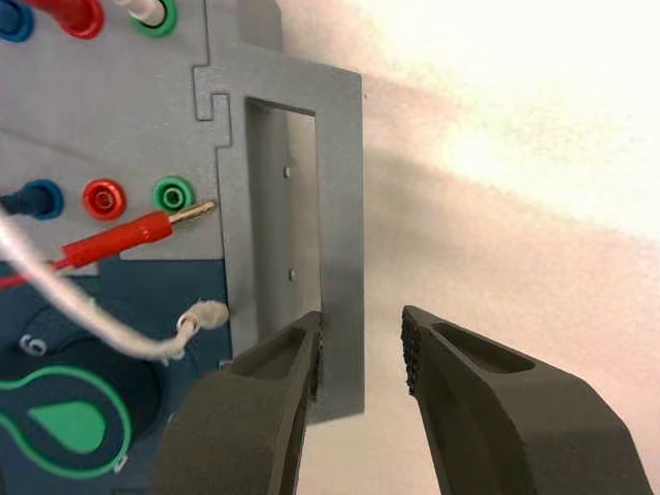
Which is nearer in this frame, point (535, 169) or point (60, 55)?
point (60, 55)

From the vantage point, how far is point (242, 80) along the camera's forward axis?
0.14 meters

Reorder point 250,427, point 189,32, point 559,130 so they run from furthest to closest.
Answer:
point 559,130
point 189,32
point 250,427

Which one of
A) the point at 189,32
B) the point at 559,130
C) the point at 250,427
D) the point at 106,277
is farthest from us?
the point at 559,130

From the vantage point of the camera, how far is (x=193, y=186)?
14.5cm

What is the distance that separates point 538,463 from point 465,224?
0.17 m

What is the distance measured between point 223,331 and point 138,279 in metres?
0.04

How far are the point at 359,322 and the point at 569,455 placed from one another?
88 millimetres

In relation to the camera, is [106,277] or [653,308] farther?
[653,308]

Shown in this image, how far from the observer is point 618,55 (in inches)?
8.08

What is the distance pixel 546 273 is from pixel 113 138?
0.693 ft

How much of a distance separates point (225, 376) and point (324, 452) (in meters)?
0.20

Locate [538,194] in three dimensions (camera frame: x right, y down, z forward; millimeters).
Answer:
(107, -27, 222)

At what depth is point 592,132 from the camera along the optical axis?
214mm

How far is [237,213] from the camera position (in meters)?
0.15

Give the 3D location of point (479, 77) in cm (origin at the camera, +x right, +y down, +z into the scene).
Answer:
(7.3, -8.3, 21.2)

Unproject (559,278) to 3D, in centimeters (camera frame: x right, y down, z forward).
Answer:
(12.2, 1.7, 23.1)

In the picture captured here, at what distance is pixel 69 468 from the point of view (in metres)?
0.15

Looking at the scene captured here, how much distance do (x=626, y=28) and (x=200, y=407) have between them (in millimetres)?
243

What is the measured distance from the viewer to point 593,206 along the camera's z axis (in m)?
0.22

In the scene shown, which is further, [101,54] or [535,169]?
[535,169]

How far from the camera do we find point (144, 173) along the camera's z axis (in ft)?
0.48

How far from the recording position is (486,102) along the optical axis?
214 mm
